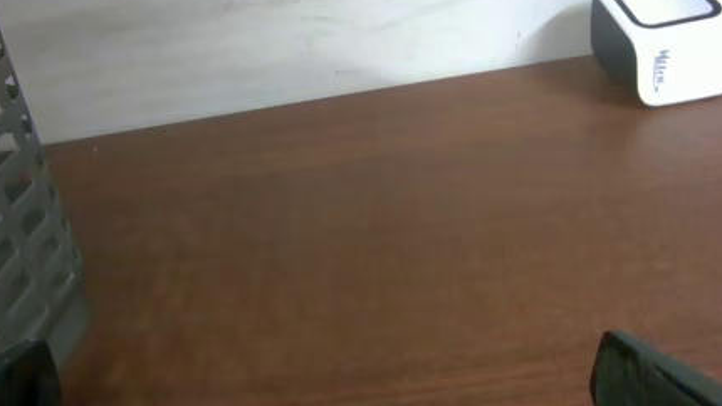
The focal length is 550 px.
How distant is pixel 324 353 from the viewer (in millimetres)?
323

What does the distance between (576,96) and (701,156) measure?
14.0 cm

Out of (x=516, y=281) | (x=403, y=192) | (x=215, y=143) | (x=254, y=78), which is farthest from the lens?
(x=254, y=78)

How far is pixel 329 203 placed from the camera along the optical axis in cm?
45.0

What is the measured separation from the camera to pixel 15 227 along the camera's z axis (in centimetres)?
29.5

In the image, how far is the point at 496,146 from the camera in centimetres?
48.1

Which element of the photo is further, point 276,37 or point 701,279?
point 276,37

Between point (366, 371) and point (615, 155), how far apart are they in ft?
0.89

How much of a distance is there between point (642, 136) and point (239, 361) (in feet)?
1.18

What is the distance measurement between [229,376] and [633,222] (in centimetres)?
27.7

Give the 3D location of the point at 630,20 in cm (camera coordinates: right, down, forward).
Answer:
(23.2, -15.8, 47.4)

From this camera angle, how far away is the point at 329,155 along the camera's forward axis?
518mm

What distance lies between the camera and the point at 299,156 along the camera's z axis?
0.53 meters

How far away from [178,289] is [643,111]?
416 millimetres

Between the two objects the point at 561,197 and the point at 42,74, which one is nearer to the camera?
the point at 561,197

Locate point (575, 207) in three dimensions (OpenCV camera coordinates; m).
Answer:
(0.151, 0.002, 0.395)

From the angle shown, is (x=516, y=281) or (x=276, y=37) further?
(x=276, y=37)

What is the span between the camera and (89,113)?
0.66 metres

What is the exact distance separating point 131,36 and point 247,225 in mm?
312

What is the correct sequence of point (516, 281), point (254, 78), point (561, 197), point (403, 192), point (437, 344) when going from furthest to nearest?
point (254, 78) → point (403, 192) → point (561, 197) → point (516, 281) → point (437, 344)

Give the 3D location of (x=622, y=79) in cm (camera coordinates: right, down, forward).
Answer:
(24.1, -11.5, 51.1)

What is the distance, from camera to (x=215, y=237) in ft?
1.44

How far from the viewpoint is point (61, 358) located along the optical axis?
0.34 m
